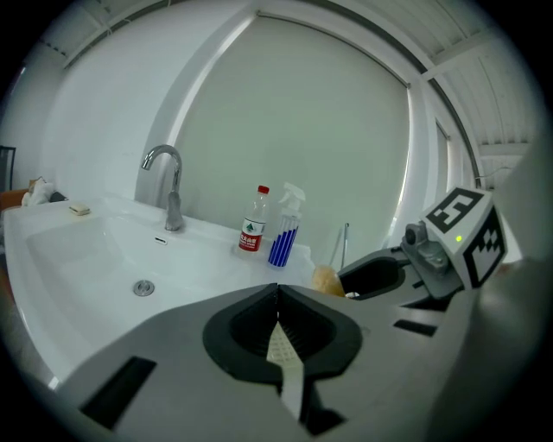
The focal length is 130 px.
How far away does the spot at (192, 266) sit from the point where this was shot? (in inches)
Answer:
13.5 inches
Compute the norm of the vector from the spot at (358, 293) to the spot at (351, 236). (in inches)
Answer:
28.2 inches
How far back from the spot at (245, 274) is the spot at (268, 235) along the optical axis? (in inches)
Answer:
13.3 inches
